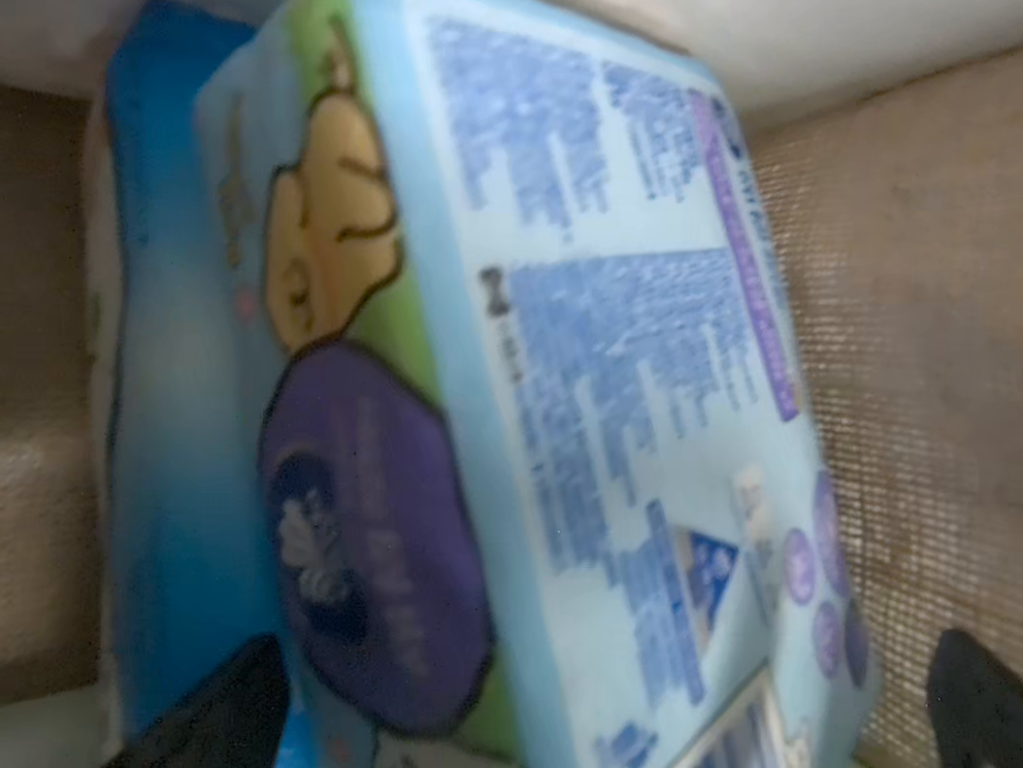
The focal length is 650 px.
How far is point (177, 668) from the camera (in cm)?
9.9
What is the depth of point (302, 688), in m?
0.095
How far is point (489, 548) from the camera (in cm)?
7.8
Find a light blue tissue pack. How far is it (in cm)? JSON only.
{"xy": [549, 508], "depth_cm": 8.5}
